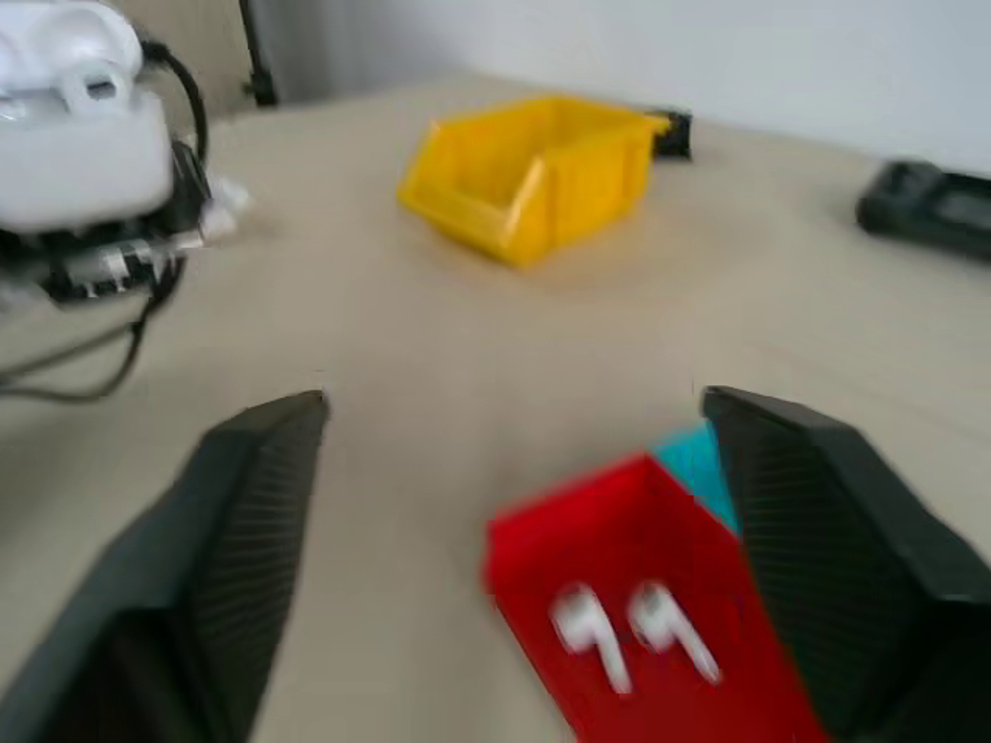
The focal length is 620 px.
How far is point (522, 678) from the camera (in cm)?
20.6
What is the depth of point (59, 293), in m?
0.208
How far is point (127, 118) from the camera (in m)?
0.164
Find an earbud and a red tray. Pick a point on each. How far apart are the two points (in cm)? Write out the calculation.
Earbud: pixel (582, 626), depth ≈ 21.0 cm
Red tray: pixel (617, 530), depth ≈ 24.7 cm
Offset in the image plane ≈ 3.0 cm
Depth offset = 24.7 - 21.0 = 3.7 cm
Total distance = sqrt(offset in the image plane^2 + depth offset^2) = sqrt(3.0^2 + 3.7^2) = 4.8 cm
